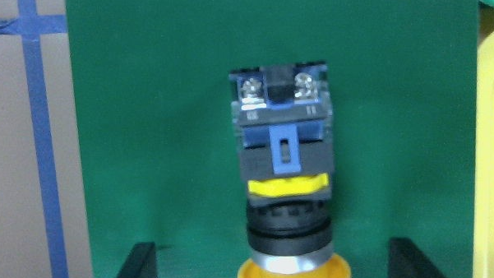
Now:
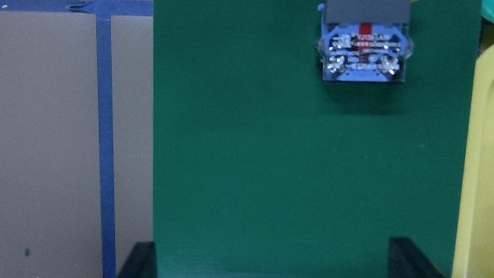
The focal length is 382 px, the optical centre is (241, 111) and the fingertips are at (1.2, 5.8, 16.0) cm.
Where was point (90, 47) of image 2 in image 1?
[19, 73]
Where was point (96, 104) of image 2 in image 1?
[33, 141]
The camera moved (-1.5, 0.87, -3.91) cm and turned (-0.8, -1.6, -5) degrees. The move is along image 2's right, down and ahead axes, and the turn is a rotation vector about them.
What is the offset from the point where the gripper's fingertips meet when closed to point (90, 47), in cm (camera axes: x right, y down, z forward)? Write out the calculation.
Same point in image 1: (19, 73)
Lens distortion: small
Corrected for the turn = (19, 73) rotated by (0.8, 1.6, 5) degrees = (37, 50)
Parallax in x = 37 - 90 = -53 px
Pixels from centre = 37 - 241 = -204 px
Depth = (focal length * move right - pixels from centre * move ahead) / parallax = (382 * (-1.5) - (-204) * (-3.91)) / (-53) = (-573 - 797.64) / (-53) = -1370.64 / (-53) = 25.9 cm
Right of the camera = (x - centre x) * depth / focal length = (90 - 241) * 25.9 / 382 = -10.2 cm
Down from the camera = (y - centre y) * depth / focal length = (47 - 111) * 25.9 / 382 = -4.3 cm
From the fingertips = (right, down, depth) - fingertips = (-10.2, -4.3, 25.9) - (1.2, 5.8, 16.0) = (-11.4, -10.1, 9.9) cm
Between the fingers? no
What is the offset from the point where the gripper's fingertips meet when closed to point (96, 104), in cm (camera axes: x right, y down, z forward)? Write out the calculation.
Same point in image 1: (33, 141)
Lens distortion: small
Corrected for the turn = (33, 141) rotated by (0.8, 1.6, 5) degrees = (45, 118)
Parallax in x = 45 - 96 = -51 px
Pixels from centre = 45 - 241 = -196 px
Depth = (focal length * move right - pixels from centre * move ahead) / parallax = (382 * (-1.5) - (-196) * (-3.91)) / (-51) = (-573 - 766.36) / (-51) = -1339.36 / (-51) = 26.3 cm
Right of the camera = (x - centre x) * depth / focal length = (96 - 241) * 26.3 / 382 = -10.0 cm
Down from the camera = (y - centre y) * depth / focal length = (104 - 111) * 26.3 / 382 = -0.5 cm
From the fingertips = (right, down, depth) - fingertips = (-10.0, -0.5, 26.3) - (1.2, 5.8, 16.0) = (-11.2, -6.3, 10.3) cm
Between the fingers? no
